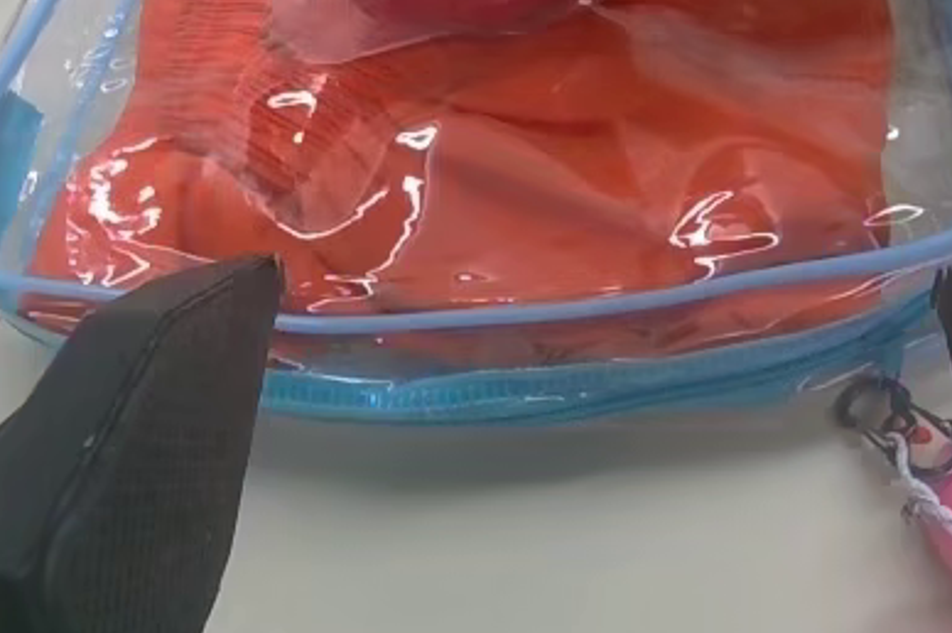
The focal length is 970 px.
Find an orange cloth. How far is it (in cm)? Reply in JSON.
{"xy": [680, 133], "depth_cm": 20.9}
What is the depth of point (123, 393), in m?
0.07
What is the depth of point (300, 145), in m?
0.21
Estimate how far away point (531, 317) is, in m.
0.18
